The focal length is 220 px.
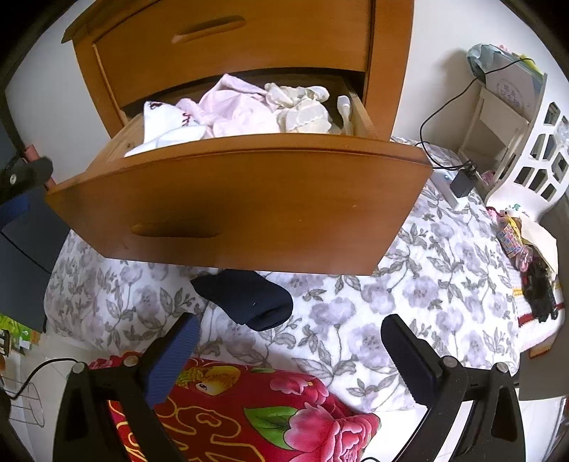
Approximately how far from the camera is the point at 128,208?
149 millimetres

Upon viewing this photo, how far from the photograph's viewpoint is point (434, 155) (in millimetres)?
515

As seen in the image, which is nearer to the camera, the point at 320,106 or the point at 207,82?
the point at 320,106

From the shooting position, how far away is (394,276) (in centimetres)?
34.1

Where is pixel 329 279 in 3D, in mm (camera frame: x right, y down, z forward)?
(65, 47, 346)

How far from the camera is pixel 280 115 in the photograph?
198 mm

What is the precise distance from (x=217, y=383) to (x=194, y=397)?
0.047m

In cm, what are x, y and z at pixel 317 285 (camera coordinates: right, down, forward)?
(4.6, 5.6, 34.2)

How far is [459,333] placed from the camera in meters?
0.274

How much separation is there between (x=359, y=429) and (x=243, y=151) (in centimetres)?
26.1

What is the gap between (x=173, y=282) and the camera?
359 millimetres

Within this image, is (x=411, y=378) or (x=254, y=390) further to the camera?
(x=254, y=390)

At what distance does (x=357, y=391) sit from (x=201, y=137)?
352 mm

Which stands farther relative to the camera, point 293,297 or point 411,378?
point 293,297

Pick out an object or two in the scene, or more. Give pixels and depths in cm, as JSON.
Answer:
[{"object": "grey floral quilt", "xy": [408, 295], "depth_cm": 32.2}, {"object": "red flowered blanket", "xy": [256, 416], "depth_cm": 13.9}]

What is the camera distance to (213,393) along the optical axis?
6.79 inches

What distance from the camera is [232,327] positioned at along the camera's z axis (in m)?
0.315

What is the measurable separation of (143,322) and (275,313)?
254mm
